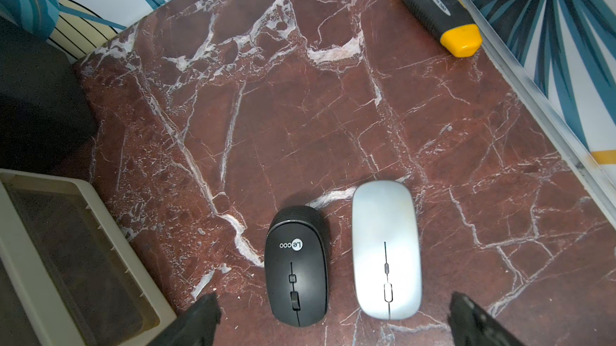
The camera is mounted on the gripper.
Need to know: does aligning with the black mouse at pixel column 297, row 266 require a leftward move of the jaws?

yes

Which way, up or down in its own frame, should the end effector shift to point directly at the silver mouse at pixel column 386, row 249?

down

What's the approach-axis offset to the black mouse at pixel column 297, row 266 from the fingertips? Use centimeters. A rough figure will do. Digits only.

9

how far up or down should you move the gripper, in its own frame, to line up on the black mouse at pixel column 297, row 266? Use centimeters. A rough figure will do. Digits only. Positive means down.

7

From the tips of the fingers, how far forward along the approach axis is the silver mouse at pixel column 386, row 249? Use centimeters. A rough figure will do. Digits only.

9

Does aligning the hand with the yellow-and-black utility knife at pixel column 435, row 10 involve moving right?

yes

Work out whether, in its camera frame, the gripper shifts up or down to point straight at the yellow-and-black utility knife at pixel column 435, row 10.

up

